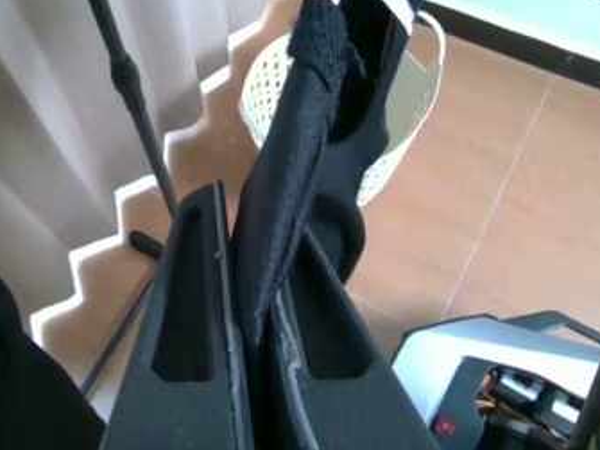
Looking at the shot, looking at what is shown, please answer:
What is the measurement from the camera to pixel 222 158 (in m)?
1.56

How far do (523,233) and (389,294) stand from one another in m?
0.35

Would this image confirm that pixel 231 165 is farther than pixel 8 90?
Yes

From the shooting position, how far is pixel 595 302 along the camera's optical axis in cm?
140.5

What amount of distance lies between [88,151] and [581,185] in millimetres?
1163

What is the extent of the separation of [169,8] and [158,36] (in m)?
0.06

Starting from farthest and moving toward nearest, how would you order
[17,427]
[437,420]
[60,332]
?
[60,332], [437,420], [17,427]

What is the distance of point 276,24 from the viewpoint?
175.7 cm

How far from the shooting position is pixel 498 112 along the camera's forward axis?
162.4 centimetres

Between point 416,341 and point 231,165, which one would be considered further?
point 231,165

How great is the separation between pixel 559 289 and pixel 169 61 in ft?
3.29

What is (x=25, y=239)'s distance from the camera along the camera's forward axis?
1102 millimetres

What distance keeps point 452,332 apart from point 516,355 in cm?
11.6

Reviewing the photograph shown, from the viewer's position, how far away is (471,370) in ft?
3.68

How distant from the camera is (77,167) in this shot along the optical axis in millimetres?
1095

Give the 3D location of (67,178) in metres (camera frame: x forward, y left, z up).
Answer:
(1.087, 0.459, 0.093)

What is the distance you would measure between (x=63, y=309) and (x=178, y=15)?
762 millimetres

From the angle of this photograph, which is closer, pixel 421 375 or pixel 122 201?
pixel 421 375

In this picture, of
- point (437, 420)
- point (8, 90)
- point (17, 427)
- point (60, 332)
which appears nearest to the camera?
point (17, 427)

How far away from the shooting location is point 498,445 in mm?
1115

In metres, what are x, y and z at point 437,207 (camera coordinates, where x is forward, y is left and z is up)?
(1.514, -0.328, 0.044)

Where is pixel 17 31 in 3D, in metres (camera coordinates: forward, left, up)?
(0.775, 0.405, 0.280)

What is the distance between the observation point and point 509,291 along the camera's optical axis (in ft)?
4.65
